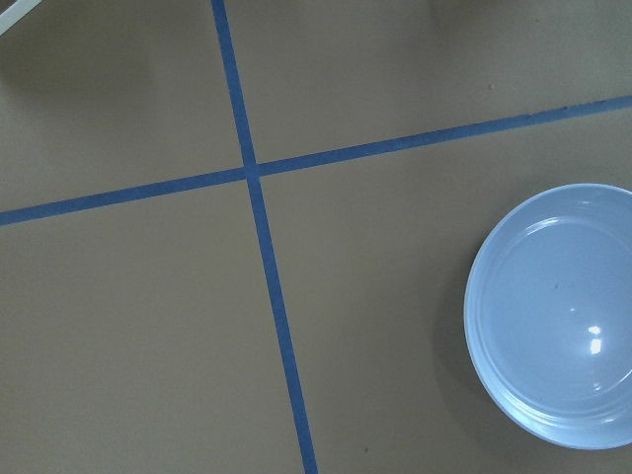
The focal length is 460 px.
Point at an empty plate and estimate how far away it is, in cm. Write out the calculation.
Location: (554, 317)
Endpoints: (547, 190), (547, 440)
Apparent size = 440 - 190 = 250 px
Actual size ≈ 19.1 cm
Distance = focal length · actual size / apparent size = 460 · 19.1 / 250 = 35.1 cm
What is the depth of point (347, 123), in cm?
36.5
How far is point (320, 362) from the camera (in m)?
0.36
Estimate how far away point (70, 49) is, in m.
0.35
